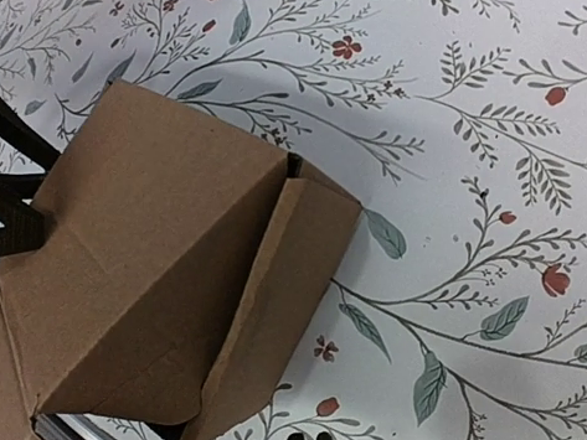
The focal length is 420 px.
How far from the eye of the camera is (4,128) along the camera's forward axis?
160 millimetres

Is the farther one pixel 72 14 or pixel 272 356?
pixel 72 14

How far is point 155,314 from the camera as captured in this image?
0.353 feet

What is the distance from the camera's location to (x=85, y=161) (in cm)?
15.2

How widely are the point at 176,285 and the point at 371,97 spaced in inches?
4.97

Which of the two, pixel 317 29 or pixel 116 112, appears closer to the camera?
pixel 116 112

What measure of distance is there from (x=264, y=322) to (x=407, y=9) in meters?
0.16

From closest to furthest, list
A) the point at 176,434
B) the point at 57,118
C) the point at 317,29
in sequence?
the point at 176,434 → the point at 317,29 → the point at 57,118

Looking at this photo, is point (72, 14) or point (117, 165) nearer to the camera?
point (117, 165)

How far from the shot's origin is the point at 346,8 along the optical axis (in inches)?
7.93

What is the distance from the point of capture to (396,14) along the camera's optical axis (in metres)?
0.19

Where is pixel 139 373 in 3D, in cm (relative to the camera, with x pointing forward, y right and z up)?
(10.8, -4.3, -4.3)

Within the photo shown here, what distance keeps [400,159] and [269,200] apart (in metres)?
0.08

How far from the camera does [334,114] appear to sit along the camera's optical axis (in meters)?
0.19

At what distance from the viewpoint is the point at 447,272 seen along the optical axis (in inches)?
6.37

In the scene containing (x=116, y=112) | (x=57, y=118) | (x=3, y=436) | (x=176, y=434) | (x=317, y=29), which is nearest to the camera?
(x=3, y=436)

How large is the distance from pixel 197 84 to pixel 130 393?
174 millimetres

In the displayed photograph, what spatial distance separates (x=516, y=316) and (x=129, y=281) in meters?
0.14

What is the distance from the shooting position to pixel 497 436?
0.14 metres

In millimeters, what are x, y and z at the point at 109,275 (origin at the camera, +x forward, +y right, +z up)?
(112, -52, -16)

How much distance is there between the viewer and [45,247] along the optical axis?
13.9 cm

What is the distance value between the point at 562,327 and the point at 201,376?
137mm

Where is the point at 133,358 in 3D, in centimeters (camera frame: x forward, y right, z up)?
(10.5, -4.4, -3.7)
